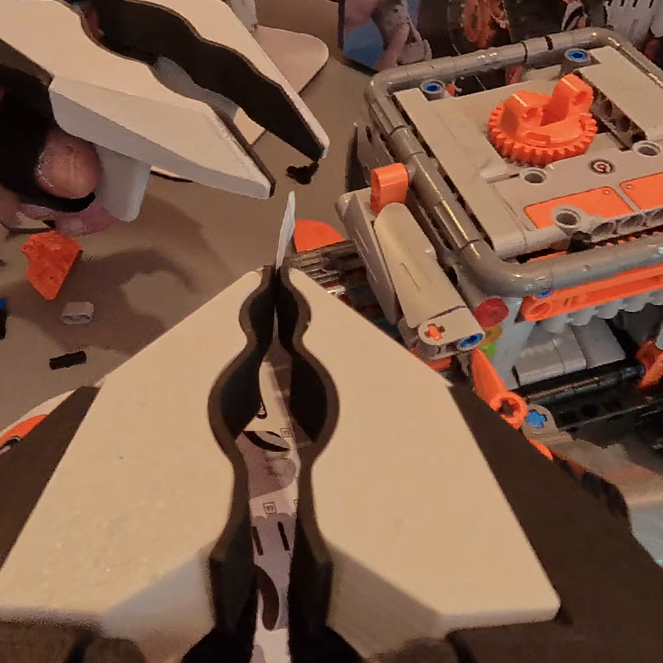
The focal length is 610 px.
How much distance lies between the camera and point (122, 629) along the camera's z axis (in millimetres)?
62

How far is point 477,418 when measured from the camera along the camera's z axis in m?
0.092

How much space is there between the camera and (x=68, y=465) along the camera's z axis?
77 mm

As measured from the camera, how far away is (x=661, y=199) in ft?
0.519

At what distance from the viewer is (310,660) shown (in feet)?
0.628

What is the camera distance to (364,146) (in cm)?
20.5

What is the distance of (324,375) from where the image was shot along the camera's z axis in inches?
3.90

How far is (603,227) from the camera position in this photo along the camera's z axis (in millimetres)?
158

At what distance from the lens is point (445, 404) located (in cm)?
9.4
